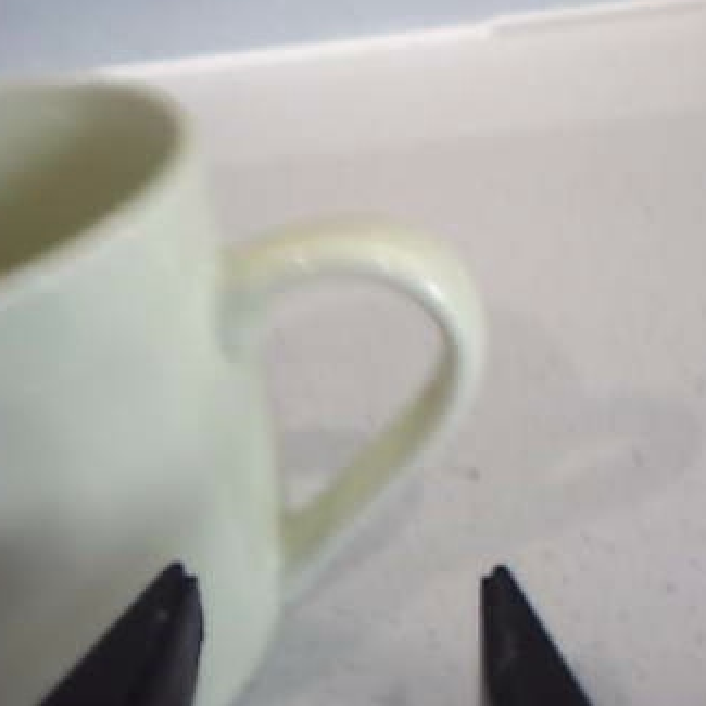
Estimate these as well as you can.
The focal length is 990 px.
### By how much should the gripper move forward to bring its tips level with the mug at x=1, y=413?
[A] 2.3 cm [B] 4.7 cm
A

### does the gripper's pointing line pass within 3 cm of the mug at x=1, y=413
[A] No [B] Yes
A

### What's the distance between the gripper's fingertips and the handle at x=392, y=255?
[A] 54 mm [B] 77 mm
A

